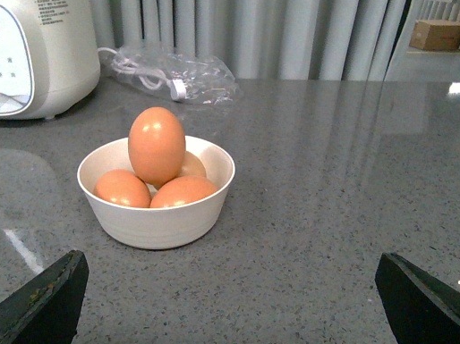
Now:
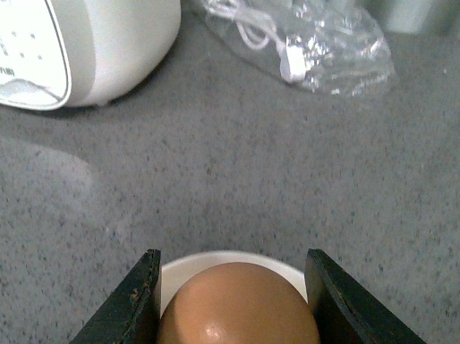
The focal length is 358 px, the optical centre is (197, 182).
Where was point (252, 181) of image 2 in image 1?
hidden
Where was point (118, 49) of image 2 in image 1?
[64, 73]
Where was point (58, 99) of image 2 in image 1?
[23, 105]
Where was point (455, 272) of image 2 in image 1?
[278, 158]
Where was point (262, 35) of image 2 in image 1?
[156, 80]
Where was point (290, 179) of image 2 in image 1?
hidden
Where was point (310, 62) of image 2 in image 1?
[188, 86]
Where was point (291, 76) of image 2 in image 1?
[177, 95]
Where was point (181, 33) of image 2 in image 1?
[99, 86]
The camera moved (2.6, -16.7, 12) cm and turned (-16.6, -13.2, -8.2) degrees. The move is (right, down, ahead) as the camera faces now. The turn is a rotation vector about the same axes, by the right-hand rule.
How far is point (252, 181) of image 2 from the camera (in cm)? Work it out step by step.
Same point in image 1: hidden, so can't triangulate
Depth by eye ≈ 27.0 cm
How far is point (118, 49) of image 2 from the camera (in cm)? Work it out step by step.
Same point in image 1: (64, 73)
Lens distortion: small
Corrected for the turn = (64, 73) rotated by (16.6, 13.2, 8.2) degrees = (165, -59)
Shift in y = -59 - 49 = -108 px
Pixels from centre = -59 - 182 = -241 px
Depth = (focal length · move down - pixels from centre · move ahead) / shift = (358 · (-16.7) - (-241) · 12) / (-108) = (-5978.6 - (-2892)) / (-108) = -3086.6 / (-108) = 28.6 cm
